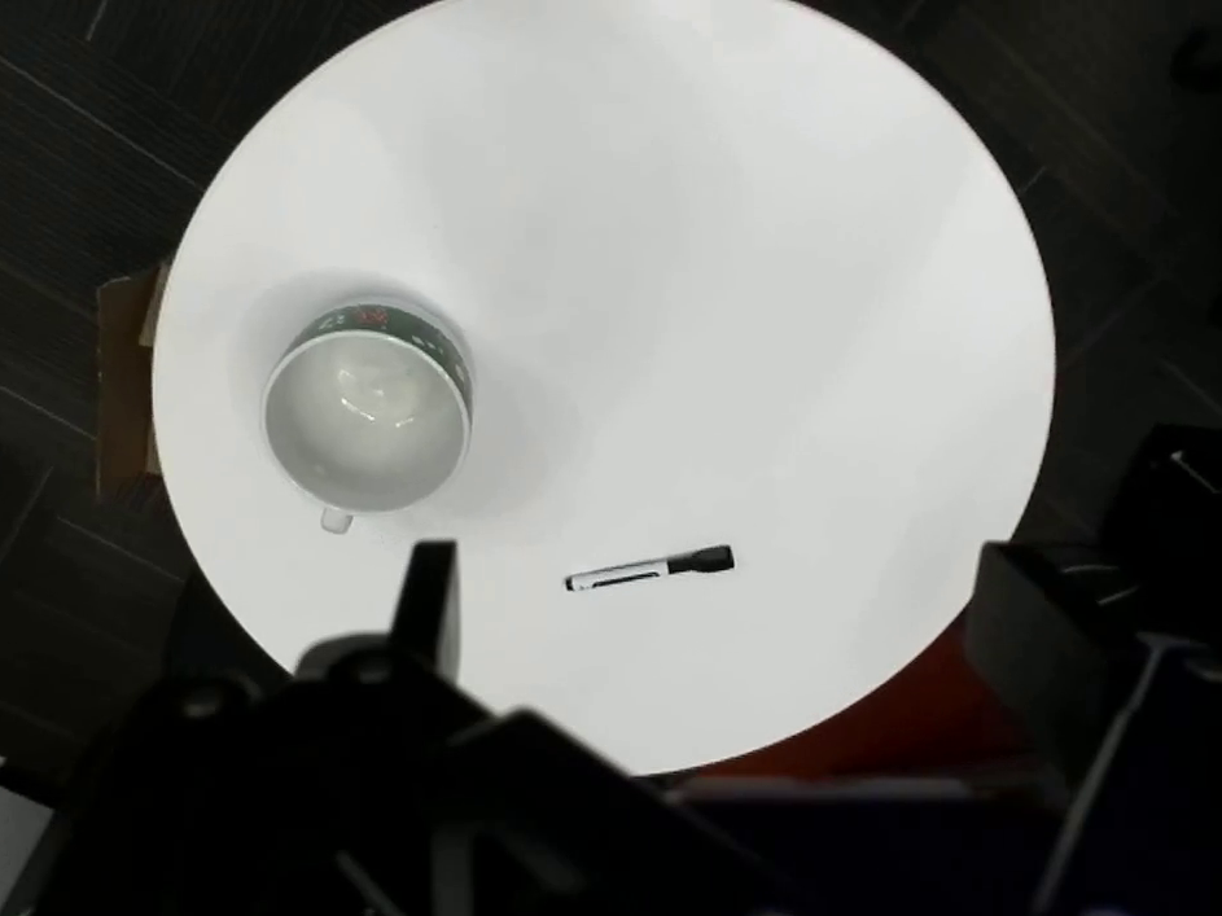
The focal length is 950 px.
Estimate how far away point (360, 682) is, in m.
0.113
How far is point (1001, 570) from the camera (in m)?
0.150
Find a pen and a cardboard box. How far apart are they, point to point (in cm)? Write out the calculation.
Pen: pixel (708, 561), depth ≈ 69.4 cm
Cardboard box: pixel (131, 296), depth ≈ 110.2 cm
Gap in the image plane ≈ 65.1 cm
Depth gap = 110.2 - 69.4 = 40.8 cm
Total distance = √(gap in the image plane² + depth gap²) = √(65.1² + 40.8²) = 76.8 cm
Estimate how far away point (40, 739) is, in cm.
170.0
